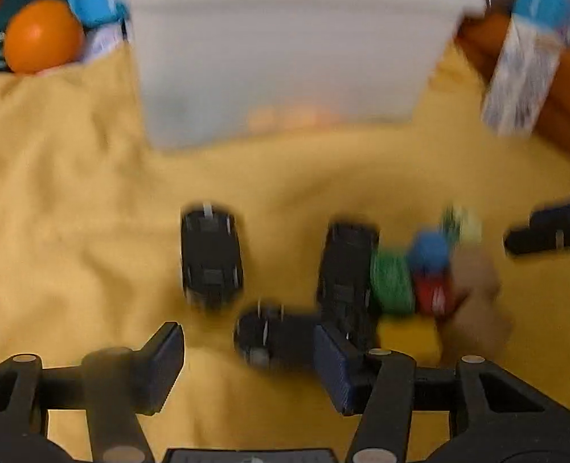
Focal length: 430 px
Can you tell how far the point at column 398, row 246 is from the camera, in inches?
around 9.8 inches
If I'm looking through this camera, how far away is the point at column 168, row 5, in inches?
around 7.8 inches
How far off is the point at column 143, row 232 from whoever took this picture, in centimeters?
around 22.5 centimeters
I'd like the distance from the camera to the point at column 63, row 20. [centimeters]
around 34.5 centimeters
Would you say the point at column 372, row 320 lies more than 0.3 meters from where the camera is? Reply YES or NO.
NO
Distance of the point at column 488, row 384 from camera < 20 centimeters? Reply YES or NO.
YES
